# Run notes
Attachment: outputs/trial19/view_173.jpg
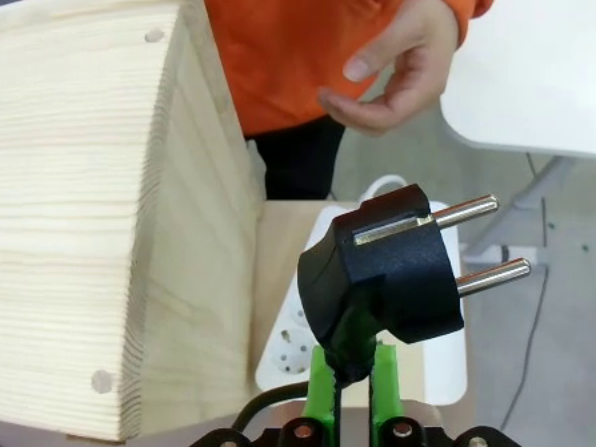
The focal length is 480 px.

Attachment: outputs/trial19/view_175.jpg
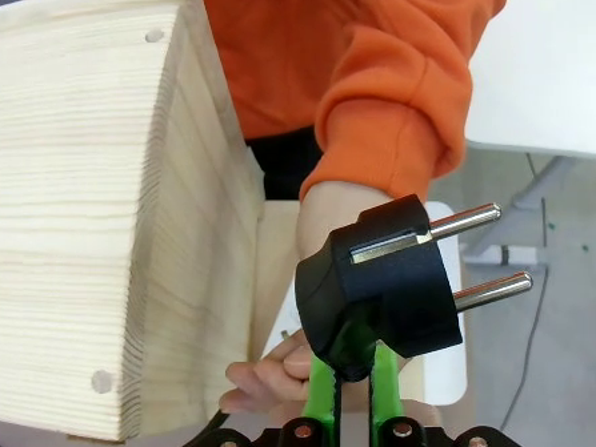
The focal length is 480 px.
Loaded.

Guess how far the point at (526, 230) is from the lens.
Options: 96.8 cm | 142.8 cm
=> 142.8 cm
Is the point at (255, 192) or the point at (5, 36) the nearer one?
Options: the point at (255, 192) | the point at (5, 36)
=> the point at (5, 36)
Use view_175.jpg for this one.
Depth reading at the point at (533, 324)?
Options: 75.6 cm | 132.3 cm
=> 132.3 cm
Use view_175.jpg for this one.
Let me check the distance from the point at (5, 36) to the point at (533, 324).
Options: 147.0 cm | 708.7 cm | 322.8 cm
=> 147.0 cm
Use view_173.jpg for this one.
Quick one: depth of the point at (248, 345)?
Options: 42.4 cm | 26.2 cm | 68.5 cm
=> 42.4 cm
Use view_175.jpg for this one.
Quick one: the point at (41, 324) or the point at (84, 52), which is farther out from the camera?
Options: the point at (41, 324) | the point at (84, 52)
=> the point at (84, 52)
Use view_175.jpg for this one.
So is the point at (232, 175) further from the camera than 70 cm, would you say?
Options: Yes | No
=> No
